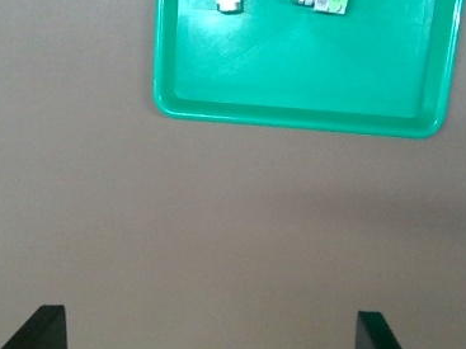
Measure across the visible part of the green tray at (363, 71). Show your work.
Physical size ≈ 33.4 cm
Opposite edges: (158, 2), (458, 21)
Size in pixels = √((458 − 158)² + (21 − 2)²) = 301 px
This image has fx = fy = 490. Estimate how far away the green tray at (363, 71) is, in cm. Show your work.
Depth = focal length × physical size ÷ size in pixels = 490 × 33.4 ÷ 301 = 54.4 cm
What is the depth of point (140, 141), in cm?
61.3
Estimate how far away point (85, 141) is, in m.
0.617
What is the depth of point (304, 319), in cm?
65.6
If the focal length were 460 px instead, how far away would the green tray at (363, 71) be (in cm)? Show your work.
Depth = focal length × physical size ÷ size in pixels = 460 × 33.4 ÷ 301 = 51.0 cm
